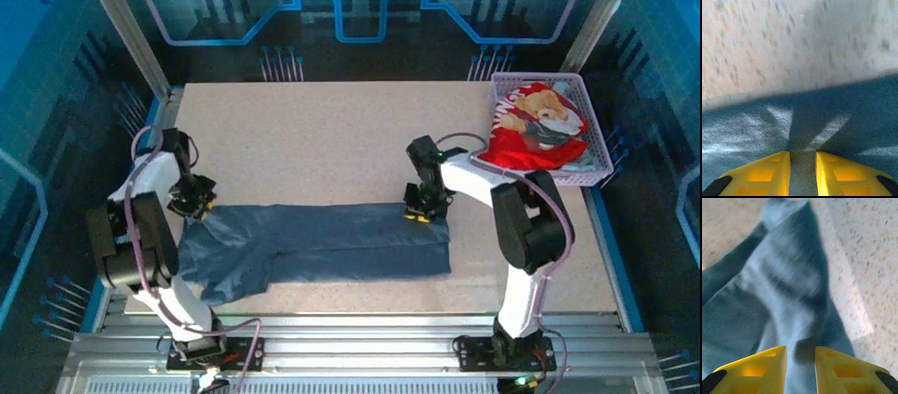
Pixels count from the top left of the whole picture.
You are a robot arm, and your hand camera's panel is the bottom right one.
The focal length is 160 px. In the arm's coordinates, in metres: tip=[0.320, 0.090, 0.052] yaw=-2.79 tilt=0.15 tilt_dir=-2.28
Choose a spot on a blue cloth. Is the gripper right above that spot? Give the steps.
Blue cloth: at (782, 292)
Going straight down, the gripper lands at: (795, 326)
Gap right in the image ≈ -0.008 m
Gap up in the image ≈ 0.027 m
Image right, in the arm's axes = (cos(yaw), sin(yaw)) = (cos(-2.79), sin(-2.79)) = (-0.939, -0.344)
Image up, in the arm's axes = (-sin(yaw), cos(yaw)) = (0.344, -0.939)
Move = gap right × image right + gap up × image up = -0.008 × (-0.939, -0.344) + 0.027 × (0.344, -0.939) = (0.017, -0.023) m
Goal = tip + move = (0.320, 0.090) + (0.017, -0.023) = (0.337, 0.067) m
Distance to move = √(0.017² + (-0.023)²) = 0.029 m
Lined up (within 0.02 m)? 0.029 ≥ 0.02, so no
